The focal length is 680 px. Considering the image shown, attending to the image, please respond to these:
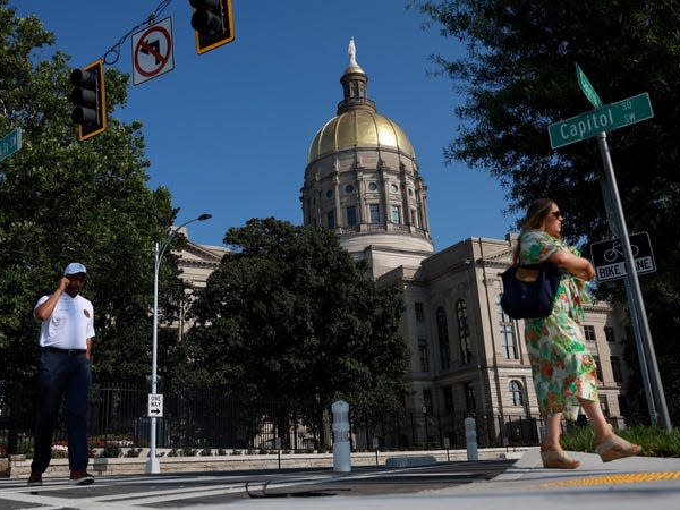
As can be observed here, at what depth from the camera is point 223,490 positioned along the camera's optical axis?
15.6 feet

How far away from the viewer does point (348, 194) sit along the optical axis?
80.0m

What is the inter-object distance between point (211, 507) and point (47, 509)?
0.97 m

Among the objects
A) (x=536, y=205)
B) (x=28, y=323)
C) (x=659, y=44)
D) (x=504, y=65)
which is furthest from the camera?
(x=28, y=323)

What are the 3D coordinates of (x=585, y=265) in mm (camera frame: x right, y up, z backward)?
(1696, -75, -4777)

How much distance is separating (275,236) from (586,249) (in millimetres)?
28238

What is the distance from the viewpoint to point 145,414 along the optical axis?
2094cm

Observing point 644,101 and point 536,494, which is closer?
point 536,494

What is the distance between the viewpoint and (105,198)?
74.2 ft

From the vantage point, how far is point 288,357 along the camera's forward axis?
34.4m

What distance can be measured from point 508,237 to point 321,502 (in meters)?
60.8

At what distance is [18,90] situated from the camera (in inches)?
834

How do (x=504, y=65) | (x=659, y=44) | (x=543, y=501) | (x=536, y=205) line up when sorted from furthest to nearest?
(x=504, y=65) > (x=659, y=44) > (x=536, y=205) > (x=543, y=501)

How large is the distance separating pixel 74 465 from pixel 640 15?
33.7 ft

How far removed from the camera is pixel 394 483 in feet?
16.0

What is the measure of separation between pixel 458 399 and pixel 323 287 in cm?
2703

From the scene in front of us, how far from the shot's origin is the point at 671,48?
422 inches

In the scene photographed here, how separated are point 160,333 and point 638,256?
32037mm

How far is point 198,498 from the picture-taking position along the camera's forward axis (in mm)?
4007

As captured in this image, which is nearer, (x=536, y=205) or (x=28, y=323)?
(x=536, y=205)

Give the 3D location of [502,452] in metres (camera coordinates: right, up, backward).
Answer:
(8.26, -10.05, -34.98)

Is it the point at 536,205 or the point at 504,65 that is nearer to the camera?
the point at 536,205

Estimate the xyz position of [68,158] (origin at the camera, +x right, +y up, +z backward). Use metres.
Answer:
(-7.96, 2.84, -19.86)
